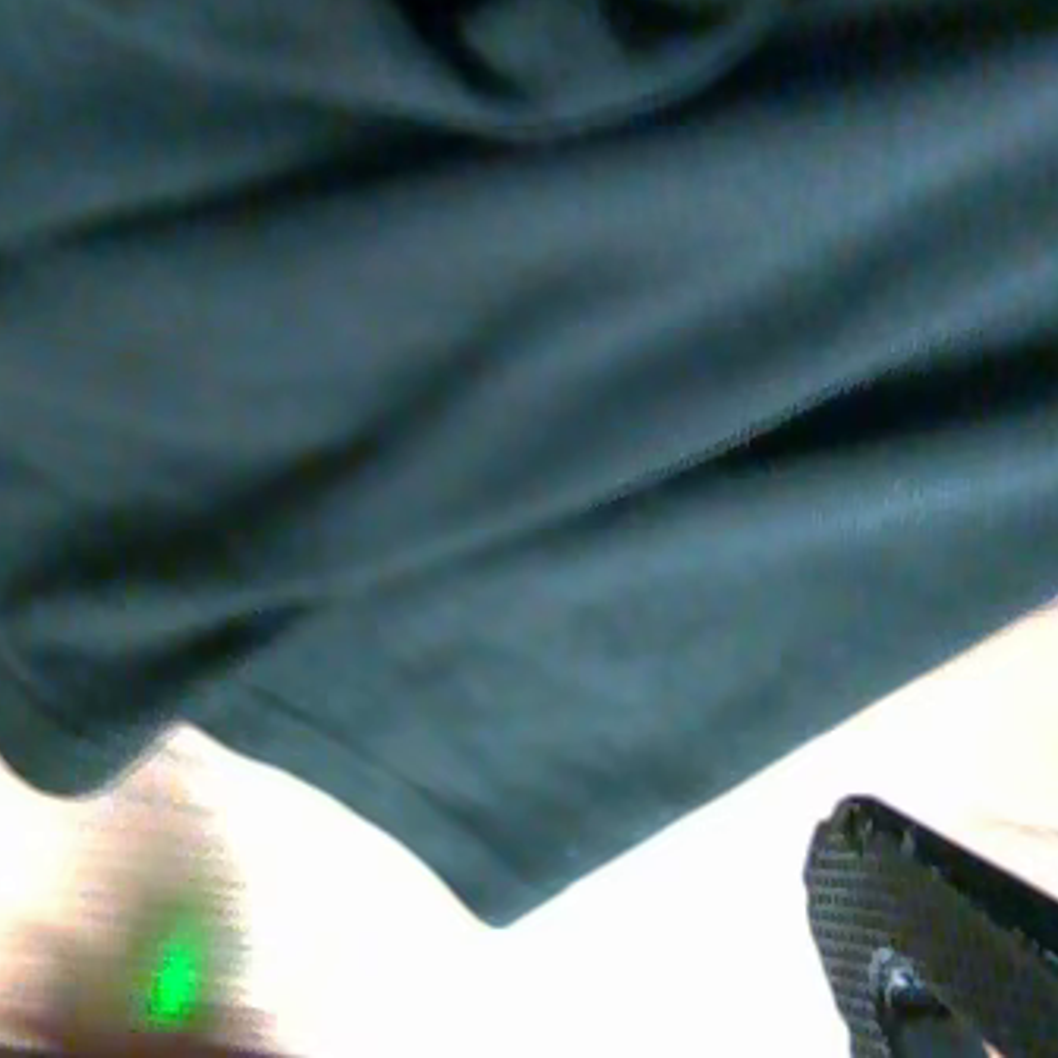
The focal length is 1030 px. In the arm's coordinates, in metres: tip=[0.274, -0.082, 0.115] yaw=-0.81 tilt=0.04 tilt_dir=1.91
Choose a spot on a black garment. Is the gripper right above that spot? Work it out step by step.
Black garment: at (429, 351)
Going straight down, the gripper lands at: (408, 397)
Gap right in the image ≈ 0.004 m
Gap up in the image ≈ 0.010 m
Image right, in the arm's axes = (cos(yaw), sin(yaw)) = (cos(-0.81), sin(-0.81)) = (0.689, -0.724)
Image up, in the arm's axes = (-sin(yaw), cos(yaw)) = (0.724, 0.689)
Move = gap right × image right + gap up × image up = 0.004 × (0.689, -0.724) + 0.010 × (0.724, 0.689) = (0.010, 0.004) m
Goal = tip + move = (0.274, -0.082) + (0.010, 0.004) = (0.284, -0.078) m
Distance to move = √(0.010² + 0.004²) = 0.011 m
Lined up (within 0.02 m)? 0.011 < 0.02, so yes
